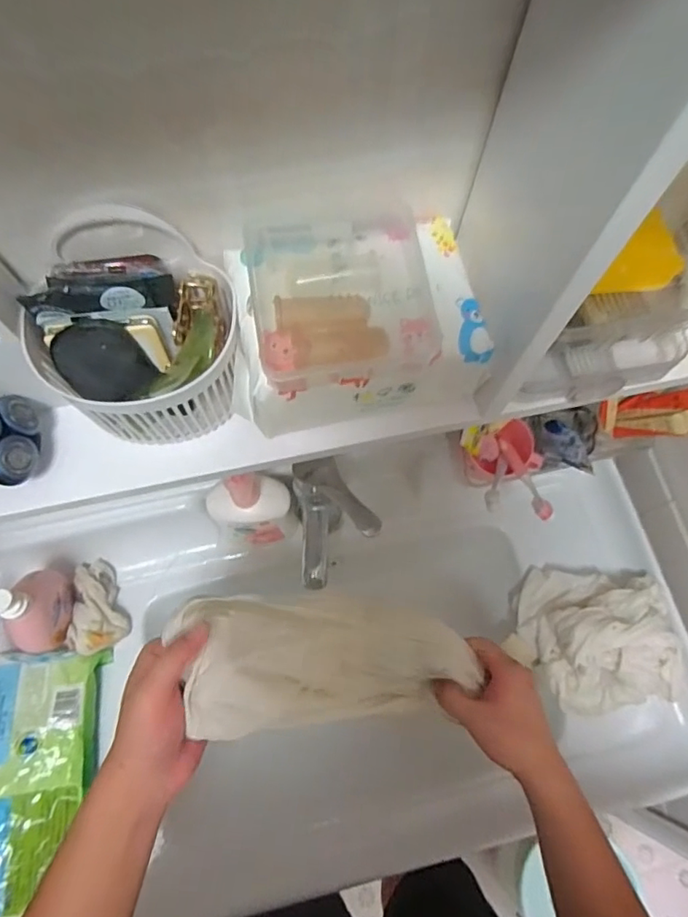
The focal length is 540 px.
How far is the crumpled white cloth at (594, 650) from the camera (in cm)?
64.6
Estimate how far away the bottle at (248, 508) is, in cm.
63.9
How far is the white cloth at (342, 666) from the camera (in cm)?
47.5
